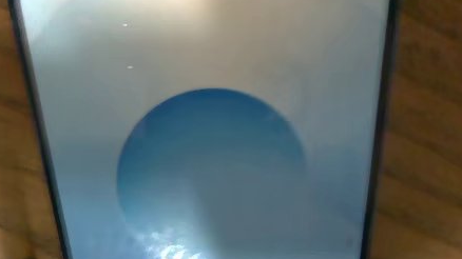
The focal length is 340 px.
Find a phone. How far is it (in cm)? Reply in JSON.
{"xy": [208, 86], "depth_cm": 6.9}
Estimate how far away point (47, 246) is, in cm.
9.0
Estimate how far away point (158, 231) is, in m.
0.08
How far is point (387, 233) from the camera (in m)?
0.09
